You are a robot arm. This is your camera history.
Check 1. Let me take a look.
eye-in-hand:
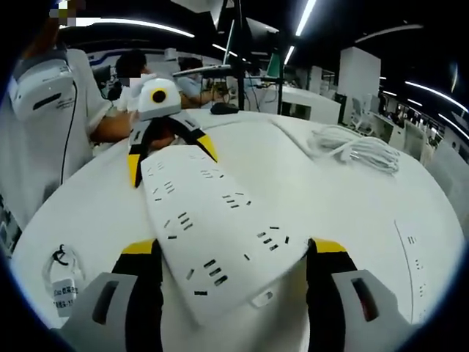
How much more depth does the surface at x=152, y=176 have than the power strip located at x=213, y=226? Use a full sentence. Seen from the camera, the surface at x=152, y=176 lies further off than the power strip located at x=213, y=226 by about 2.2 inches.
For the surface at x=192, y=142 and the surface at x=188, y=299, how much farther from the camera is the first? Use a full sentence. From the viewpoint, the surface at x=192, y=142 is farther than the surface at x=188, y=299 by approximately 6.6 inches.
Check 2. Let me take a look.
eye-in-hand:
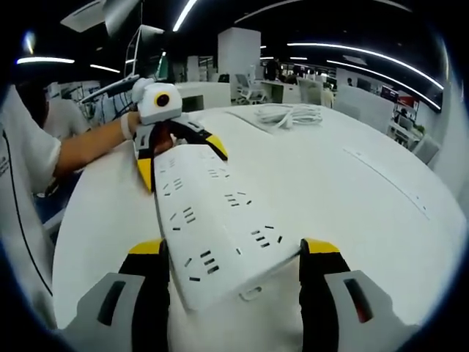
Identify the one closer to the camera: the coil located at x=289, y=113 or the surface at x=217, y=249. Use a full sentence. Of the coil located at x=289, y=113 and the surface at x=217, y=249, the shallower in depth is the surface at x=217, y=249.
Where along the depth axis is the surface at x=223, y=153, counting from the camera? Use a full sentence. The camera is separated from the surface at x=223, y=153 by 9.7 inches.
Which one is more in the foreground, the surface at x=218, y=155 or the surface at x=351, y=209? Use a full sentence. Weighing the surface at x=218, y=155 against the surface at x=351, y=209 for camera distance, the nearer is the surface at x=351, y=209.
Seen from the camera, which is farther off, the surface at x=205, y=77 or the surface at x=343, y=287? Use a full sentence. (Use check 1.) Checking the surface at x=205, y=77 against the surface at x=343, y=287, the farther from the camera turns out to be the surface at x=205, y=77.
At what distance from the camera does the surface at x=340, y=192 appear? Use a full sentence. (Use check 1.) The surface at x=340, y=192 lies at roughly 7.3 inches from the camera.
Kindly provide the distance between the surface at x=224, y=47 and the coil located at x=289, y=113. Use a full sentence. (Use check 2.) A straight line from the surface at x=224, y=47 to the coil located at x=289, y=113 would be 185.1 inches long.
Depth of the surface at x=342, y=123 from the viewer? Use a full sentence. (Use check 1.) As far as I can tell, the surface at x=342, y=123 is 120.8 inches from the camera.
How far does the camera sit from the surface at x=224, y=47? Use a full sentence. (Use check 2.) Looking through the camera, the surface at x=224, y=47 is about 133.1 inches away.
